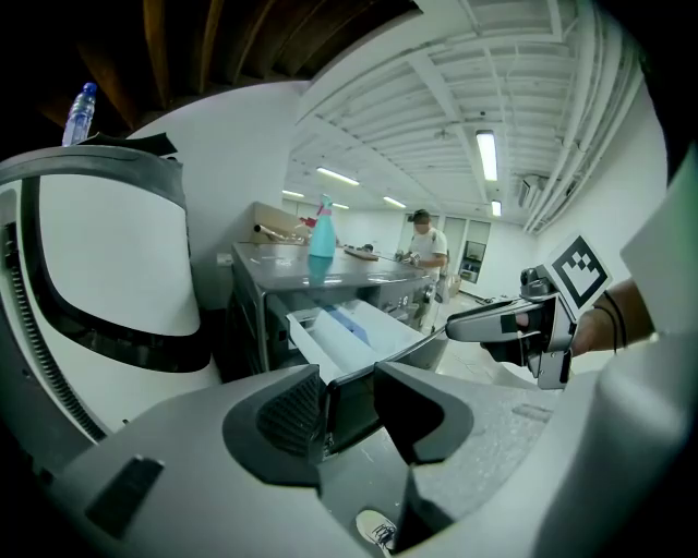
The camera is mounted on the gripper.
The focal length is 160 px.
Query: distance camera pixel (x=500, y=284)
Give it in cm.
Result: It's roughly 386.6 centimeters from the lens.
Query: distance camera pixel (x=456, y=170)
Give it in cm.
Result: It's roughly 241.2 centimeters from the lens.
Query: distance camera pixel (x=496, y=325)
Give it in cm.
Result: It's roughly 12.8 centimeters from the lens.
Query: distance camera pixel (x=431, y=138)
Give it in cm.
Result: It's roughly 182.5 centimeters from the lens.
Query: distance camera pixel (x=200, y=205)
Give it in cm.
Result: It's roughly 98.1 centimeters from the lens.
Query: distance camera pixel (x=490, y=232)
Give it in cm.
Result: It's roughly 393.9 centimeters from the lens.
